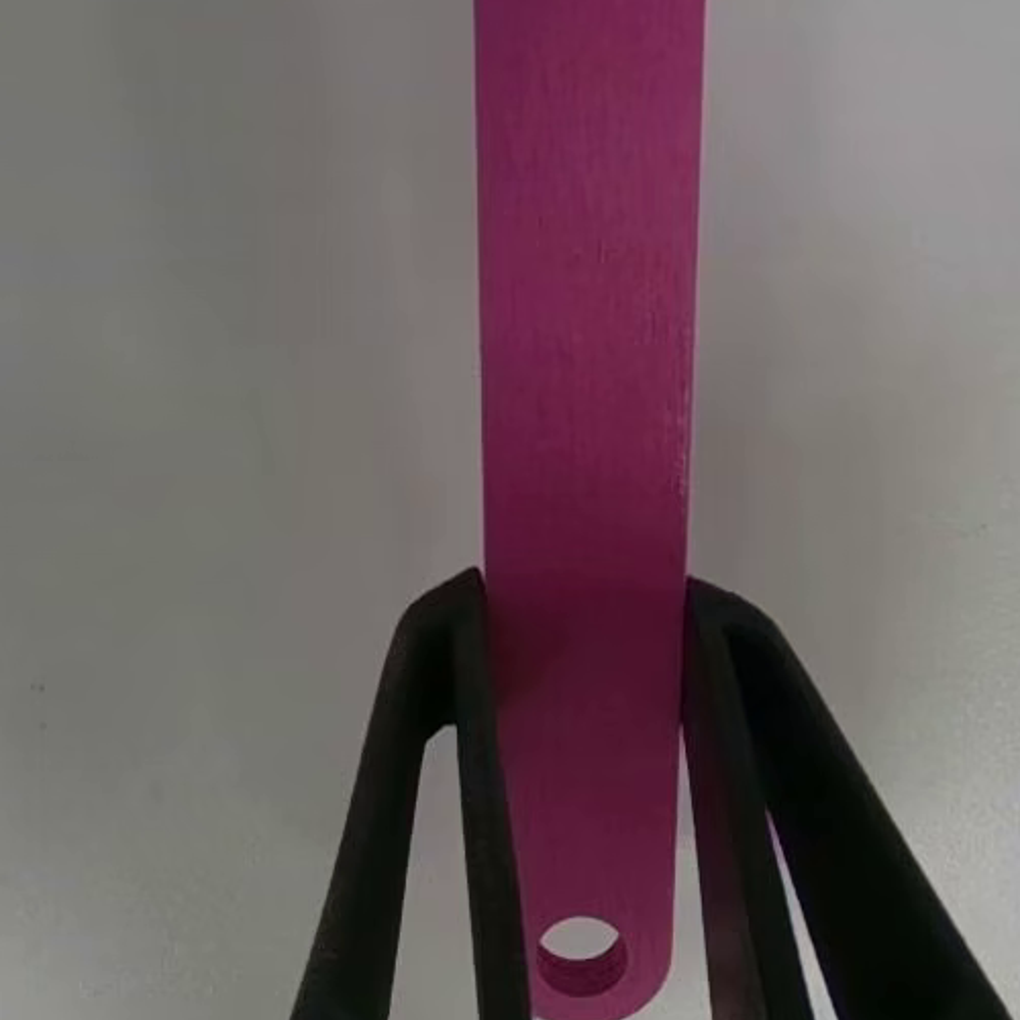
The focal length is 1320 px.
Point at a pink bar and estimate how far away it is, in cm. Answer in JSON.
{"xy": [590, 17], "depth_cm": 10.0}
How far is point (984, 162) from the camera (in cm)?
14.0
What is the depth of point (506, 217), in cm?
10.6
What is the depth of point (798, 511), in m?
0.148
